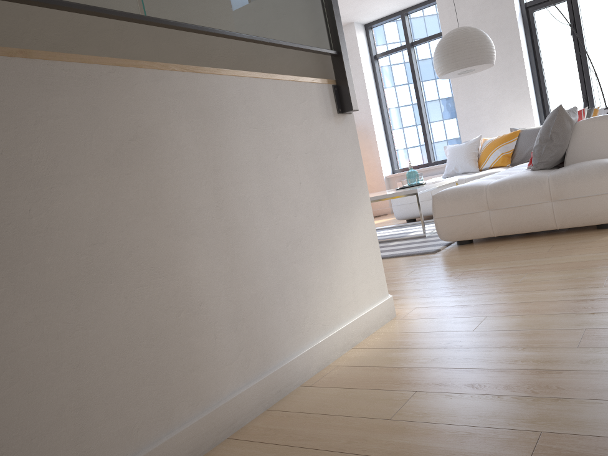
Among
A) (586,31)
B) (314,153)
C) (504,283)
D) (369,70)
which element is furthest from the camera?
(369,70)

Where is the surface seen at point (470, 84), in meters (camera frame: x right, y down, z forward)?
(2.31, -1.99, 7.67)

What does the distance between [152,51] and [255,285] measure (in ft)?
3.70

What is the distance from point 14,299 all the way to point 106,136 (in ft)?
1.47

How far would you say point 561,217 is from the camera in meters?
3.61

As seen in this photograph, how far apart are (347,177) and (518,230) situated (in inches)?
78.1

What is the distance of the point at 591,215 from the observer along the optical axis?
11.5 ft

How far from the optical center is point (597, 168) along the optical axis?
3461 mm

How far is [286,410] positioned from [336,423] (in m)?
0.21

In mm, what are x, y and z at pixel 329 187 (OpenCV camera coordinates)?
(99, -157, 2162)

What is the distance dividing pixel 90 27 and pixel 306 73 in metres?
0.89

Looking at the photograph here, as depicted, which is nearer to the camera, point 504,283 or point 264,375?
point 264,375

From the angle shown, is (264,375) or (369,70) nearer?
(264,375)

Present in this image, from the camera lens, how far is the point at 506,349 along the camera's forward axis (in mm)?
1771

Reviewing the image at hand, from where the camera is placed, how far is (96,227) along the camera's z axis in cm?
130

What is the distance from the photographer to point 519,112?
7.38 m

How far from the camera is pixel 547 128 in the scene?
388cm

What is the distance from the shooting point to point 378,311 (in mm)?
2327

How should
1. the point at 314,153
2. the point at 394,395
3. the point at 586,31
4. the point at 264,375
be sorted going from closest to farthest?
the point at 394,395 → the point at 264,375 → the point at 314,153 → the point at 586,31

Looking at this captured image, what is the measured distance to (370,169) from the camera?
28.7ft

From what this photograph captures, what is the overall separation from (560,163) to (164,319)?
3.94m

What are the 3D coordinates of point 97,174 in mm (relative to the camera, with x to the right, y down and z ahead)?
(-493, -128, 1319)

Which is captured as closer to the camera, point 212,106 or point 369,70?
point 212,106
